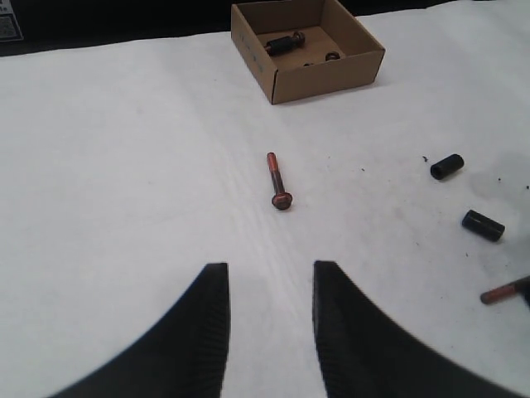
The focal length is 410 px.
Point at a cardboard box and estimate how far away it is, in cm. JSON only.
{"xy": [330, 28], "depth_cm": 60.0}
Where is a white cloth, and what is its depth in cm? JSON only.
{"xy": [135, 144], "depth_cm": 43.0}
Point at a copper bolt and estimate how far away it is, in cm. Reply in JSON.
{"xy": [503, 292], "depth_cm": 35.7}
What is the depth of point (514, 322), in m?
0.344
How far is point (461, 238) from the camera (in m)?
0.395
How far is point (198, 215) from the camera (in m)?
0.380
